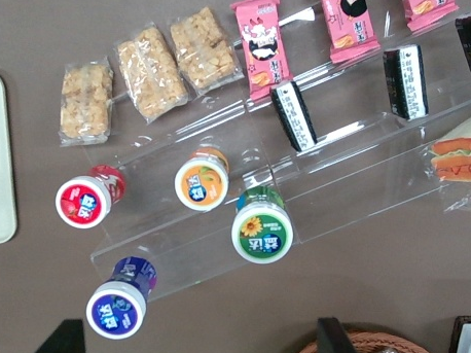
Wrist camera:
### From fingertips to the blue canister at (x=116, y=306), what's the distance in inches? Roughly is fine. Write numbers in words.
ten inches

